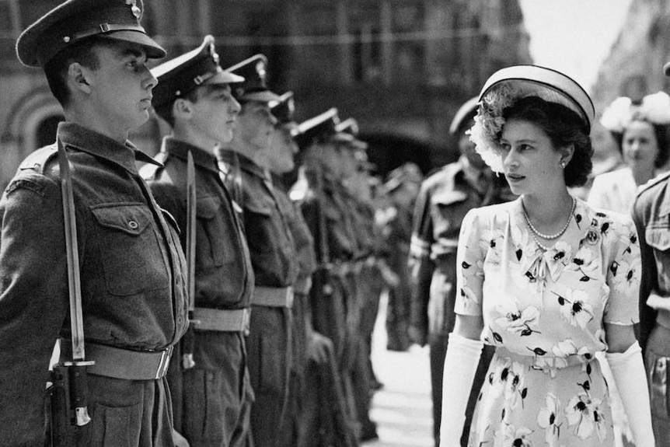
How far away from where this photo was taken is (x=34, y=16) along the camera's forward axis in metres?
22.1

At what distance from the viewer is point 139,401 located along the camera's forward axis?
2746 mm

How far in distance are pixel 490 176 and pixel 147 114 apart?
3.17 metres

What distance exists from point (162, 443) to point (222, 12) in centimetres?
2502

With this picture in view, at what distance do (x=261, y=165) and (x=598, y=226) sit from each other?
2.46 meters

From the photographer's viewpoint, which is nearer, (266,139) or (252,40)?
(266,139)

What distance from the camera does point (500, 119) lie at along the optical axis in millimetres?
3154

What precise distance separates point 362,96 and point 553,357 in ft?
78.9

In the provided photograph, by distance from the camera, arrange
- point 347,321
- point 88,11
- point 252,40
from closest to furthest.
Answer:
point 88,11, point 347,321, point 252,40

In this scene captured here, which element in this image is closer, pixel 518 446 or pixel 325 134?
pixel 518 446

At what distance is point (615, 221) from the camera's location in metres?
3.07

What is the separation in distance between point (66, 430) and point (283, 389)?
2.17 metres

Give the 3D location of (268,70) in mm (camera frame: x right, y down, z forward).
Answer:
(-2018, -4650, 27547)

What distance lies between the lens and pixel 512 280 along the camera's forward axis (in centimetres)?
303

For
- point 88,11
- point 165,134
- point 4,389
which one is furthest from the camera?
point 165,134

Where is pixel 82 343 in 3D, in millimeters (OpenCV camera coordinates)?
(-707, 338, 2543)

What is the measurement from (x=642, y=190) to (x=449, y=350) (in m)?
1.54

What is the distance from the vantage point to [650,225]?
3959mm

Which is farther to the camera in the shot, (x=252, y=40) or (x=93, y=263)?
(x=252, y=40)

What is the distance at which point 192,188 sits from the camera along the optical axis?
384 cm

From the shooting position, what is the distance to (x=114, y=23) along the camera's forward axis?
9.40 feet

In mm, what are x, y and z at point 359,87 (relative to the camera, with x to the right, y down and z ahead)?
(722, -4014, 26766)

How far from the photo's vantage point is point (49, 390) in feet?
8.34
